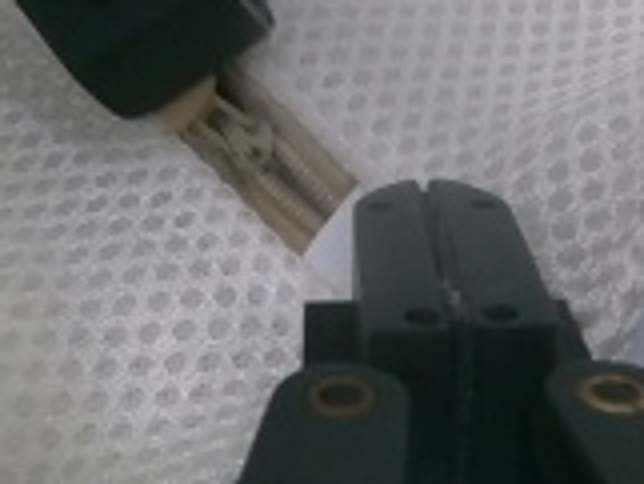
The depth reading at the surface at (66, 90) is 0.129 metres.
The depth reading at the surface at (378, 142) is 0.114 metres.
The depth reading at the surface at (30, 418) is 0.095 metres.
